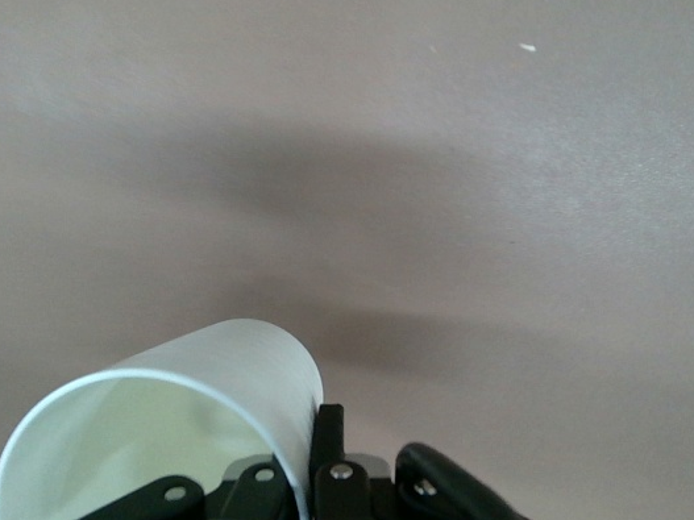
What distance separates the surface at <661, 54> from the camera?
=> 200 mm
Which has the larger depth value, the surface at <215, 7> or the surface at <324, 500>?
=> the surface at <215, 7>
What's the depth to the surface at <547, 410>?
=> 232 mm
The surface at <370, 54> is how far from the camera?
=> 219 mm
How much distance separates the camera from the surface at <185, 8>?
=> 229 mm
